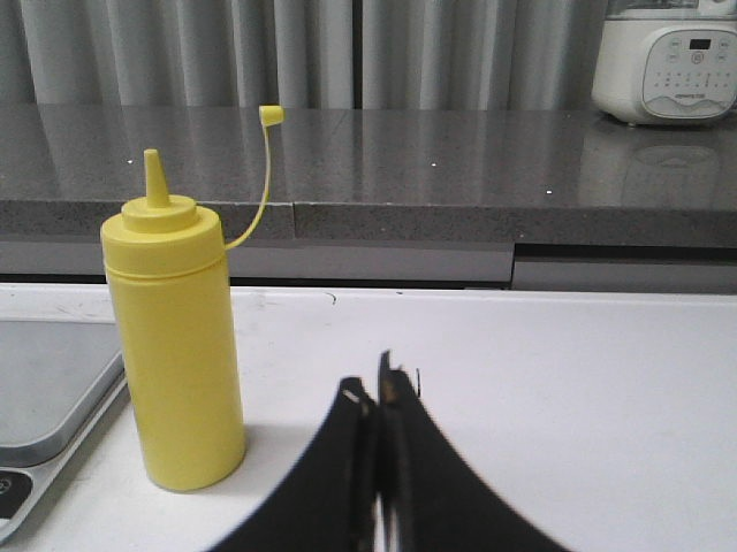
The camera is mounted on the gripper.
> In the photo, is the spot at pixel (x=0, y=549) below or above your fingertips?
below
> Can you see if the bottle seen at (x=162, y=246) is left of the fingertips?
yes
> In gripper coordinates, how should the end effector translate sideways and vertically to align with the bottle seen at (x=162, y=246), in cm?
left by 10.7; down by 2.3
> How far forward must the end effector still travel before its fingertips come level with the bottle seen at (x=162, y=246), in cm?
17.4
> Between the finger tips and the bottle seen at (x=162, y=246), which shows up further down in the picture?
the finger tips
